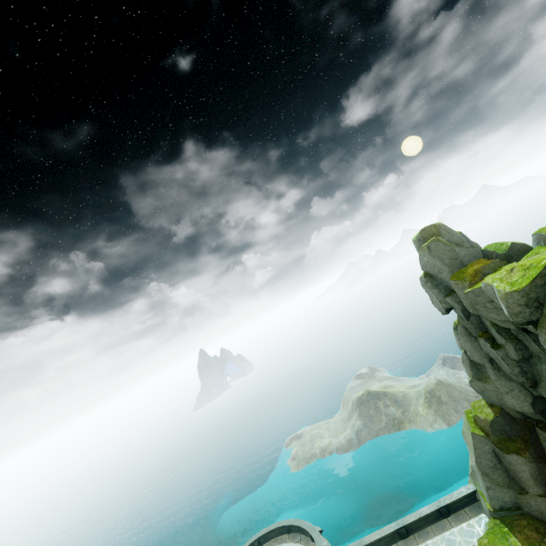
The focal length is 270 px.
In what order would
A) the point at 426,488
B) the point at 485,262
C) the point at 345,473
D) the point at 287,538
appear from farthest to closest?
the point at 345,473
the point at 426,488
the point at 287,538
the point at 485,262

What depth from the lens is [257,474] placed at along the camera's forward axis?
79062 mm

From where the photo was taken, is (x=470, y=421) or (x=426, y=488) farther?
(x=426, y=488)

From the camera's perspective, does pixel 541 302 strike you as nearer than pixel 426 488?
Yes

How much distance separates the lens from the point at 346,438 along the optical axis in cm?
5669

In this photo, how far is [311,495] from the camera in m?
51.9

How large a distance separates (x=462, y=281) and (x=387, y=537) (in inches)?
859

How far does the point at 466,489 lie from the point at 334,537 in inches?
1269

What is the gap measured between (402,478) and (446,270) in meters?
45.3

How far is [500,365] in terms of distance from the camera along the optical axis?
17688 millimetres

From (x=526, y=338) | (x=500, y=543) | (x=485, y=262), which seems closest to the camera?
(x=526, y=338)

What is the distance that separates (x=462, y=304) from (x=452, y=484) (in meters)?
38.5

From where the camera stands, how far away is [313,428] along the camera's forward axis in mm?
68250

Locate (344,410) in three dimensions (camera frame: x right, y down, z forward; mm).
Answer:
(18054, 34918, 69188)

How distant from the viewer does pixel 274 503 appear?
181ft

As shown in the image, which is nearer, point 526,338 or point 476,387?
point 526,338

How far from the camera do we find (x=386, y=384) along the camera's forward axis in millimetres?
69062

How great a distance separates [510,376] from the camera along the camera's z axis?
17500 millimetres

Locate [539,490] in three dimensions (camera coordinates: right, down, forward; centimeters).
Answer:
(1755, 1435, 1797)

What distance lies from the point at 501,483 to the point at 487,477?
784mm

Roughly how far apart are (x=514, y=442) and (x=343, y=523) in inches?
1501

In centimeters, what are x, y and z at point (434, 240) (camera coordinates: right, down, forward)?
(1109, -225, 1872)

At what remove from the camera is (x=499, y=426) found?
65.5 feet
